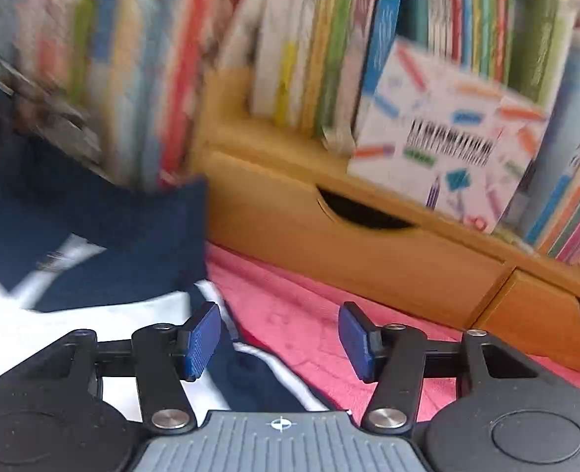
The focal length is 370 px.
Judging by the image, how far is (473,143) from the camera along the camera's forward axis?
20.7cm

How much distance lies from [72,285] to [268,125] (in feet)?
0.586

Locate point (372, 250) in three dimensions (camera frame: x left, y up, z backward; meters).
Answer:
(-0.056, -0.010, -0.247)

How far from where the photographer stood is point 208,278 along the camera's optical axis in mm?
233

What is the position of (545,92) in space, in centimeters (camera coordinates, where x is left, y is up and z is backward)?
(-18.8, 10.3, -20.9)

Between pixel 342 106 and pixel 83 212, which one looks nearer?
pixel 83 212

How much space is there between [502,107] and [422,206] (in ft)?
0.279

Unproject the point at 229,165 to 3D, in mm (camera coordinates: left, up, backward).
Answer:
(40, 46, -239)

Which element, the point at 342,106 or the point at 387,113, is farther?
the point at 342,106

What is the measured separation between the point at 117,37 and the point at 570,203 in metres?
0.384

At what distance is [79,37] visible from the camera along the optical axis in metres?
0.249

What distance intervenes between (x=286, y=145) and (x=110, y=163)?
0.520 feet

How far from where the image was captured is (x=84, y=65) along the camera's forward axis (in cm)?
26.3

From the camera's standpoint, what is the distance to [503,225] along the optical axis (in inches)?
9.57

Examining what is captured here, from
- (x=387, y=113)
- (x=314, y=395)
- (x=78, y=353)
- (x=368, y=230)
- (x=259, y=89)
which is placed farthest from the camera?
(x=259, y=89)

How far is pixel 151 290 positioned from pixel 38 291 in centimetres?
6.8

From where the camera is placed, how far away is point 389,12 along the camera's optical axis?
23.0 cm

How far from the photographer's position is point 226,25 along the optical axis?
24.2cm

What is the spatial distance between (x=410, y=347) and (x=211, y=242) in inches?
7.87

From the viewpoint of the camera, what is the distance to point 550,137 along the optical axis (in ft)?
0.705

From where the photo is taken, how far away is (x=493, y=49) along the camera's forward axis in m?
0.229

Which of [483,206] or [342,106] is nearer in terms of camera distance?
[483,206]

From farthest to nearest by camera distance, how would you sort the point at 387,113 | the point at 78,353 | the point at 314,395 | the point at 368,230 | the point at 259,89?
the point at 259,89
the point at 368,230
the point at 387,113
the point at 314,395
the point at 78,353
